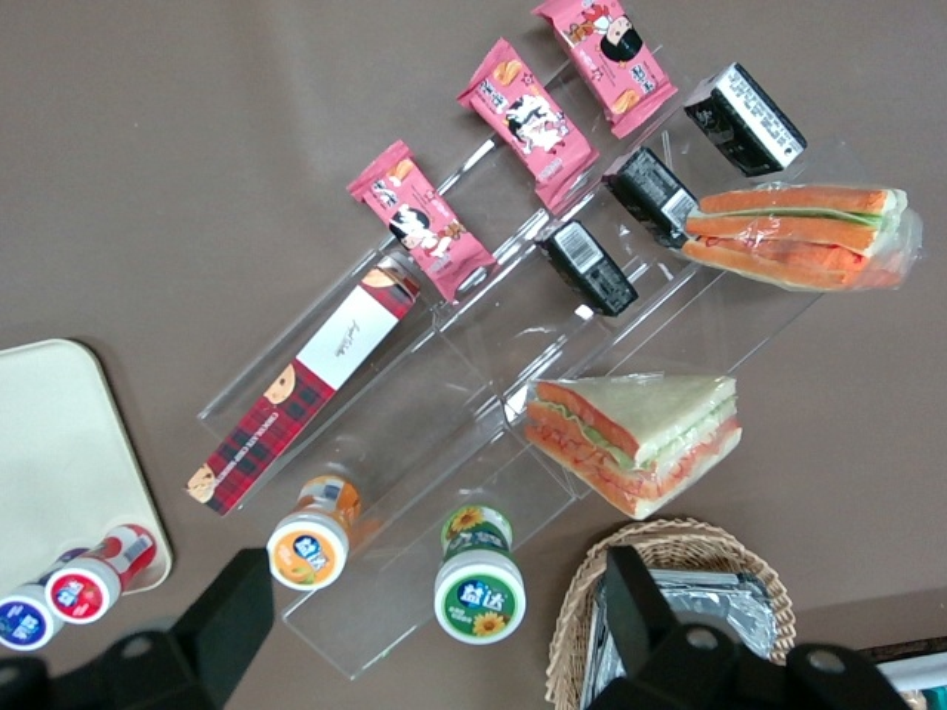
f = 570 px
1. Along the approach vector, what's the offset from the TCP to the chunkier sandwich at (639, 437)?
Approx. 14.3 cm
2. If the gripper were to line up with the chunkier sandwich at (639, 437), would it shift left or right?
Right
